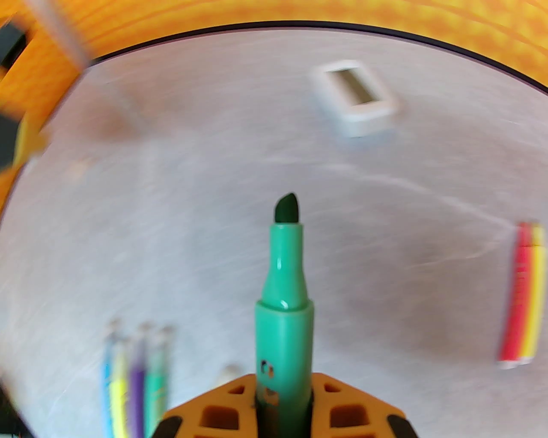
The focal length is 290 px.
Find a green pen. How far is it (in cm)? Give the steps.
Position in the image: (284, 311)
Edges: (255, 315), (313, 315)
Size in pixels = 313 - 255 = 58 px
Physical size ~ 1.3 cm
Distance = focal length * physical size / size in pixels = 290 * 1.3 / 58 = 6.5 cm
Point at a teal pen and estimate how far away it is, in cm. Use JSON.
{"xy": [156, 373], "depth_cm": 19.9}
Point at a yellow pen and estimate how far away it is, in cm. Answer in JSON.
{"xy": [118, 383], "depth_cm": 19.8}
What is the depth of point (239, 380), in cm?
8.1
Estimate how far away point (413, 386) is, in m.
0.166
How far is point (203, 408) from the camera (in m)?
0.064
